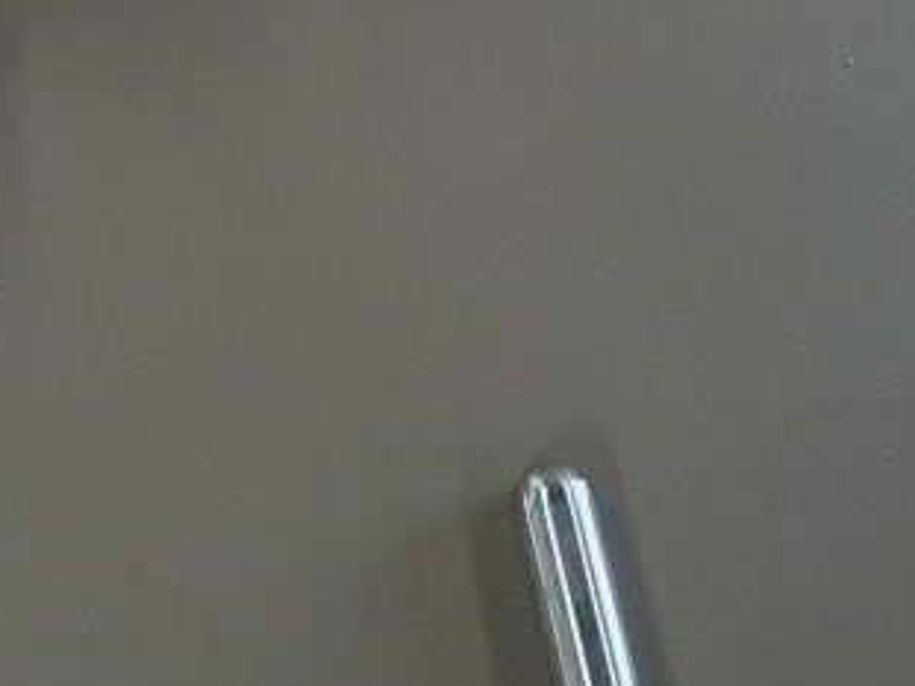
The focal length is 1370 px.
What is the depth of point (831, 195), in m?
0.447
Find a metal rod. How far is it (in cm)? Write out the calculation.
Location: (589, 637)
Endpoints: (553, 669), (630, 650)
Span in the image = √((630 − 553)² + (669 − 650)²) = 79 px
Real span ≈ 2.2 cm
Distance from the camera = focal length × real span / span in the image = 1370 × 2.2 / 79 = 38.2 cm
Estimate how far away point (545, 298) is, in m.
0.426
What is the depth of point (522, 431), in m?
0.414
